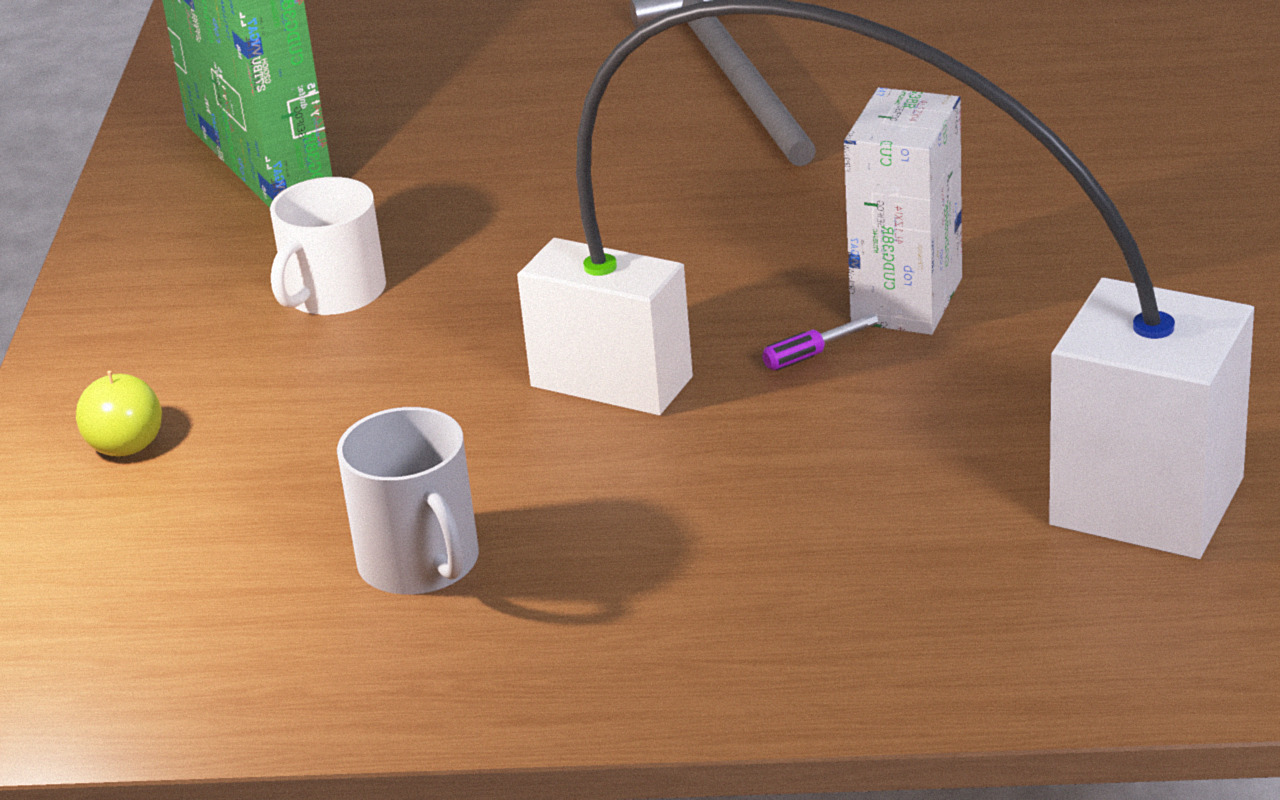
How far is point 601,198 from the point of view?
2253mm

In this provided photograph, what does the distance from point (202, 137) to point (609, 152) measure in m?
0.374

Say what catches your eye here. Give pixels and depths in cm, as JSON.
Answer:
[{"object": "screwdriver", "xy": [809, 343], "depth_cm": 201.5}]

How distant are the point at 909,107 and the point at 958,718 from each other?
0.534 m

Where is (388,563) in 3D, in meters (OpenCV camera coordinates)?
(-0.172, 0.112, 1.811)

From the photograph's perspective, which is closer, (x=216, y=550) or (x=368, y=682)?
(x=368, y=682)

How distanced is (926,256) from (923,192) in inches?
2.18

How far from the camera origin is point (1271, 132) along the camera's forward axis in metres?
2.258

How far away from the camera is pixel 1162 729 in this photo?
65.08 inches

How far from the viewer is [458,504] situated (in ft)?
5.925

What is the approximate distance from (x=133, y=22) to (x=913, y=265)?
231.8 centimetres

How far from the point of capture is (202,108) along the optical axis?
2.356 m

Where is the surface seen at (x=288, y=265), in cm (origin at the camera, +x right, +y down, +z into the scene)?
(-28.1, -10.7, 212.1)

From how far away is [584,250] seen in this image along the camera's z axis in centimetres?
198.3

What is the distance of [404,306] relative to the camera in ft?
6.999

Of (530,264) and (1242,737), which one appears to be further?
(530,264)

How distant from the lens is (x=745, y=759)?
5.445 ft
